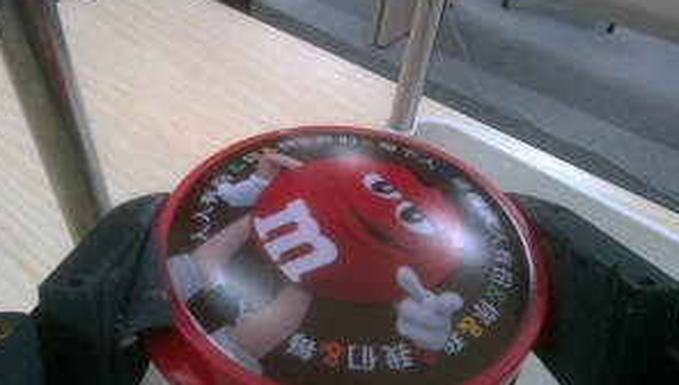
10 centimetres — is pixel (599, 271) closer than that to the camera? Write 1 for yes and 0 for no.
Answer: 1
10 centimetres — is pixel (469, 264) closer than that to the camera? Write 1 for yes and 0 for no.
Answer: 1
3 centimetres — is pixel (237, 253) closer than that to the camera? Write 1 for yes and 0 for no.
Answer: 0
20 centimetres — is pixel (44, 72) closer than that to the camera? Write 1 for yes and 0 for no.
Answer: 1
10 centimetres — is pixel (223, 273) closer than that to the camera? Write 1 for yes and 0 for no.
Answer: 1
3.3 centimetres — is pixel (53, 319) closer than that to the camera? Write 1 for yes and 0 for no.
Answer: 0
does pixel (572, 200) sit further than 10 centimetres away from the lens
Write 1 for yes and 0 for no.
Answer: 1
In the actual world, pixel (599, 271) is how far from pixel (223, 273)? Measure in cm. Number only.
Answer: 5.5
